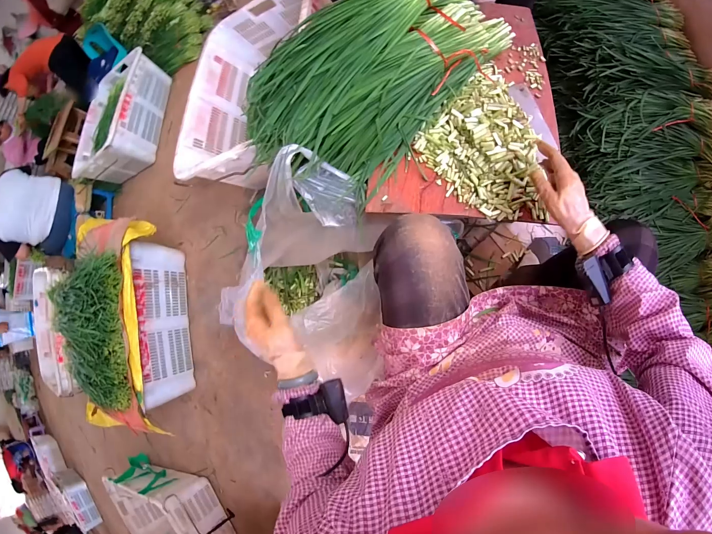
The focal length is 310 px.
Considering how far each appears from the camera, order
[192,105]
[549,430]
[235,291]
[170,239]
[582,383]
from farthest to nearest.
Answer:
[170,239] → [192,105] → [235,291] → [582,383] → [549,430]

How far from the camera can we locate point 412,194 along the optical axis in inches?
22.15

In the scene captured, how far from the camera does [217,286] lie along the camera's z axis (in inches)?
45.68

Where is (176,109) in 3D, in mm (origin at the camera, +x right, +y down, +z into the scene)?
(-998, -858, 1349)

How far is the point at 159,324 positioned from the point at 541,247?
128.8 centimetres

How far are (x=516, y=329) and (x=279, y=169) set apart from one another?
0.462 m

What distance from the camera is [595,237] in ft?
1.080

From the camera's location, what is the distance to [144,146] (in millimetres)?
1131

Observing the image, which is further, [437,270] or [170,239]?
[170,239]

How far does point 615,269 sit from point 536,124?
34.1 cm

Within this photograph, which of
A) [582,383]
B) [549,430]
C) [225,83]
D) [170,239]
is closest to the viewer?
[549,430]

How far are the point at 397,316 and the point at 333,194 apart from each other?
29.0 centimetres

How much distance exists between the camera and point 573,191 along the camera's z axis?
0.348 meters

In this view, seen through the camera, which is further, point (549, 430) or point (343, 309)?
point (343, 309)

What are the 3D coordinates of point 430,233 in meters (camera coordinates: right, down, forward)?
(0.100, -0.045, 0.409)

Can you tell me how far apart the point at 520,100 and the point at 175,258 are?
1.270 metres

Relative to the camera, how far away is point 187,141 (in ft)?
2.735

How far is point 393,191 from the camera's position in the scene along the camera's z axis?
1.874 ft

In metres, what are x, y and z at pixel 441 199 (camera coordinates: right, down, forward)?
(0.154, -0.123, 0.548)

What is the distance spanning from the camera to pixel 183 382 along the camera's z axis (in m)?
1.061

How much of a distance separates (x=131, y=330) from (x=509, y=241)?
1.183 metres

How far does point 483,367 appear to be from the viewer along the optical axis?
13.81 inches
